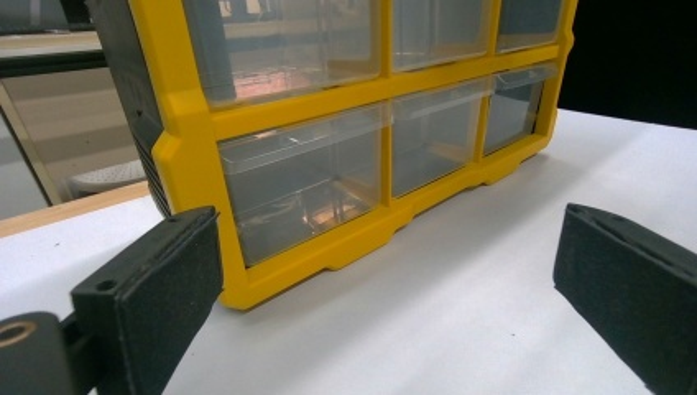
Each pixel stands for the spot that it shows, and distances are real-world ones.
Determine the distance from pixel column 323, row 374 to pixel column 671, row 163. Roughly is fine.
419 millimeters
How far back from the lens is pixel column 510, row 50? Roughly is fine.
314 millimeters
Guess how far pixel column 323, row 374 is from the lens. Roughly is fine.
179 millimeters
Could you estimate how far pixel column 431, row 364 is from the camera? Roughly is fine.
180 millimeters
